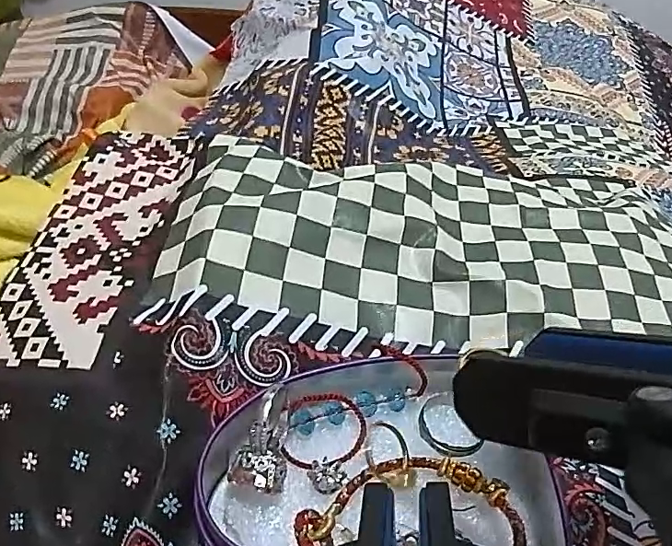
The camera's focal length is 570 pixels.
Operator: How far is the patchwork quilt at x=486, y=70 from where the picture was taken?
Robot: Roughly 541 millimeters
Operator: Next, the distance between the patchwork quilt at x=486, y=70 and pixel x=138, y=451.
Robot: Roughly 508 millimeters
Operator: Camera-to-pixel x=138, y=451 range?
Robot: Roughly 158 millimeters
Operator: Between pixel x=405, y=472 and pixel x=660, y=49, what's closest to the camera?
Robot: Pixel x=405, y=472
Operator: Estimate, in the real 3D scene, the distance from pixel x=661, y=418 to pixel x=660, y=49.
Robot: Roughly 767 millimeters
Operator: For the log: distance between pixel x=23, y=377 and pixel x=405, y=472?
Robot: Roughly 136 millimeters
